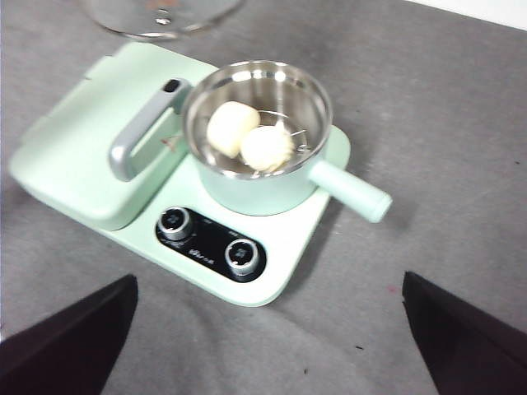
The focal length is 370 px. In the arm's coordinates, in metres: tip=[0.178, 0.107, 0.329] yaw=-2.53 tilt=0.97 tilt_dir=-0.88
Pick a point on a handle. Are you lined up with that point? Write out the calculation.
Handle: pixel (174, 90)
Spot straight below the gripper: (298, 394)
Gap right in the image ≈ -0.129 m
Gap up in the image ≈ 0.297 m
Image right, in the arm's axes = (cos(yaw), sin(yaw)) = (cos(-2.53), sin(-2.53)) = (-0.819, -0.574)
Image up, in the arm's axes = (-sin(yaw), cos(yaw)) = (0.574, -0.819)
Move = gap right · image right + gap up · image up = -0.129 · (-0.819, -0.574) + 0.297 · (0.574, -0.819) = (0.276, -0.169) m
New position = tip + move = (0.178, 0.107) + (0.276, -0.169) = (0.454, -0.062) m
Distance to move = √(0.276² + (-0.169)²) = 0.324 m
Lined up (within 0.02 m)? 0.324 ≥ 0.02, so no
